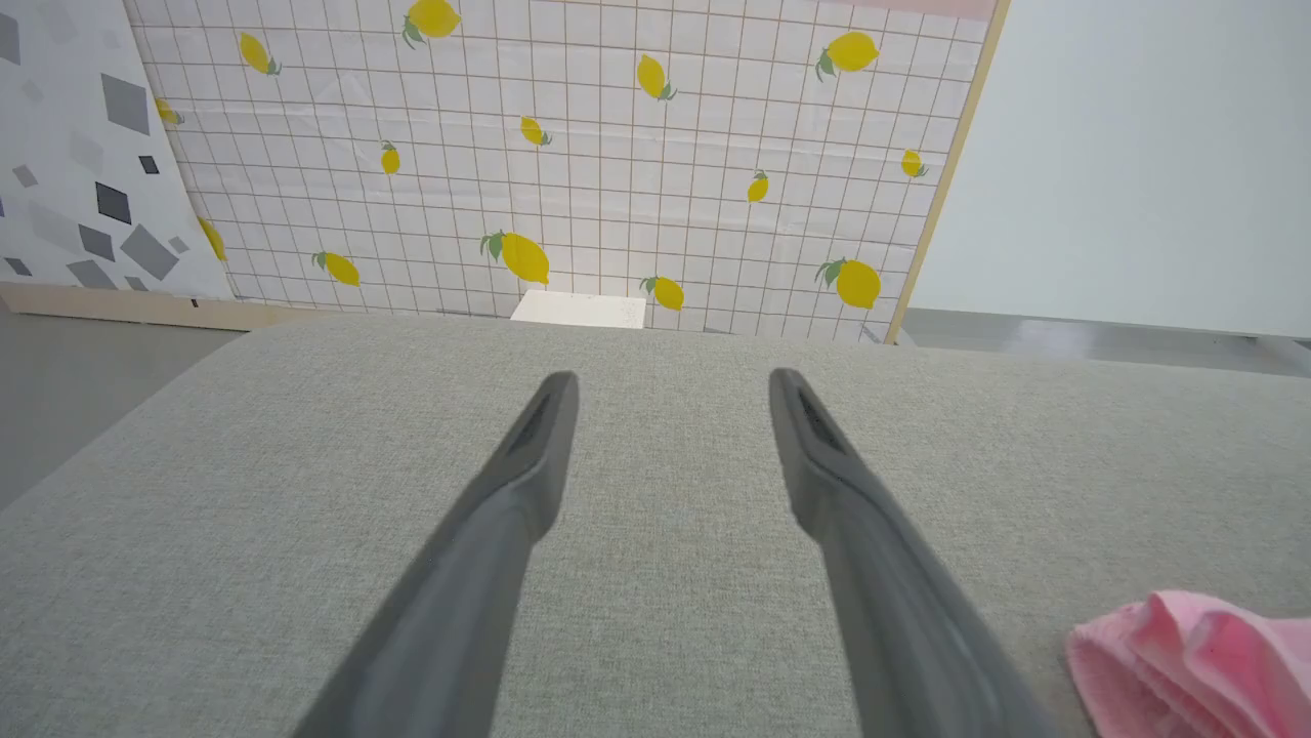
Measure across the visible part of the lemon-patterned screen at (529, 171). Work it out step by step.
Actual span ≈ 124.5 cm
Edge pixels: (181, 171), (950, 171)
Span in pixels = 950 - 181 = 769 px
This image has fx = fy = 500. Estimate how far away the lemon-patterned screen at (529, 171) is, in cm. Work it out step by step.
Distance from the camera = focal length * actual span / span in pixels = 500 * 124.5 / 769 = 80.9 cm
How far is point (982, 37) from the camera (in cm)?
67.1
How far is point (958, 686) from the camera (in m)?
0.053
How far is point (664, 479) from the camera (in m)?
0.250
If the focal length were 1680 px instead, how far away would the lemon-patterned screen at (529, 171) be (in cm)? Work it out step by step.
Distance from the camera = focal length * actual span / span in pixels = 1680 * 124.5 / 769 = 272.0 cm
